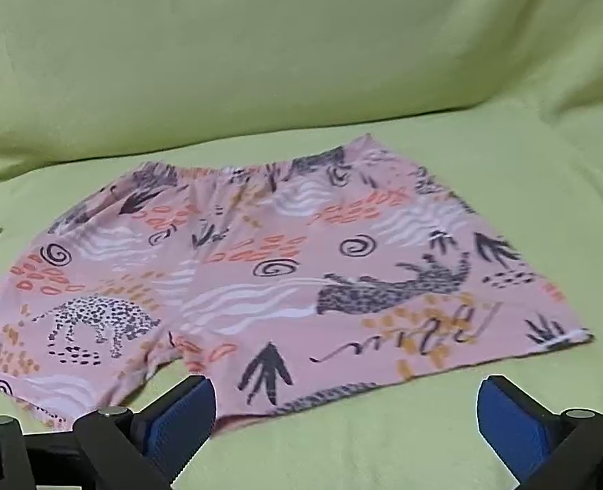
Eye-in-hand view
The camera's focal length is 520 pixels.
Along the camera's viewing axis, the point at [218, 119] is 70.7 cm out.
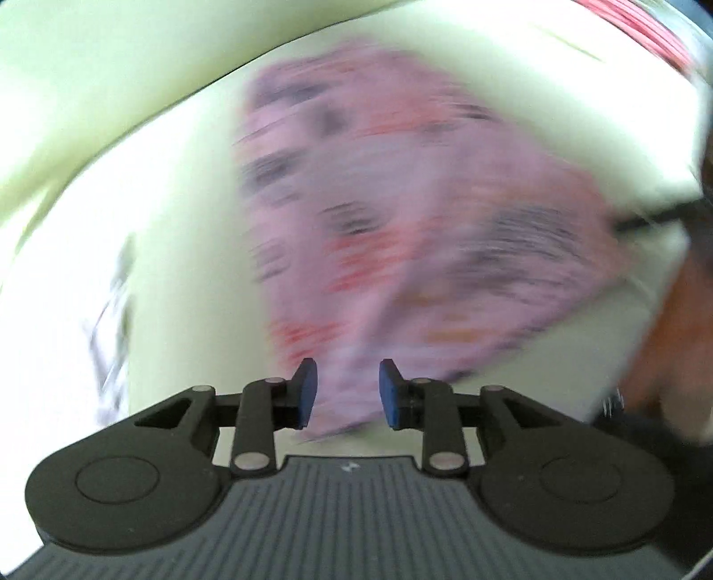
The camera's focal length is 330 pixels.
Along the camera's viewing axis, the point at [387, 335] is 18.0 cm out.
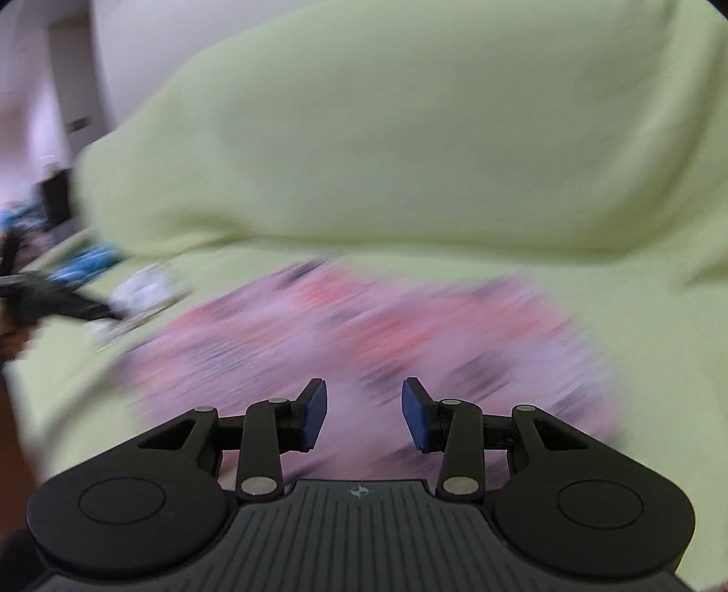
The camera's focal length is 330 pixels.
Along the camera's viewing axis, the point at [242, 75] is 44.7 cm out.
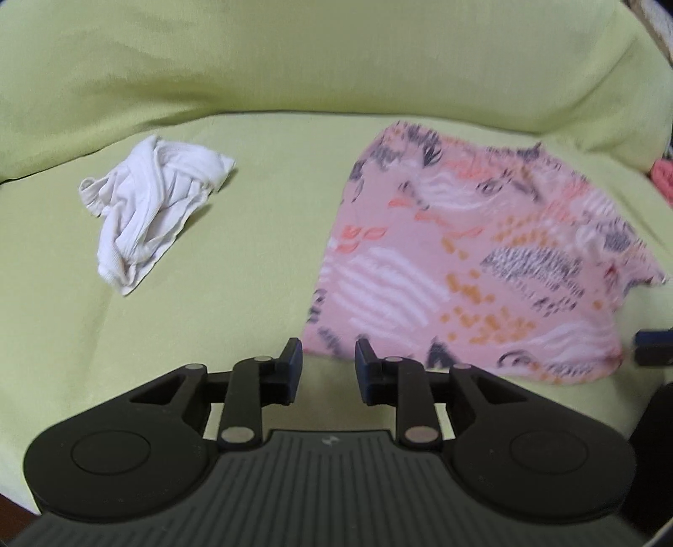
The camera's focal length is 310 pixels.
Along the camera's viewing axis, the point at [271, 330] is 21.0 cm out.
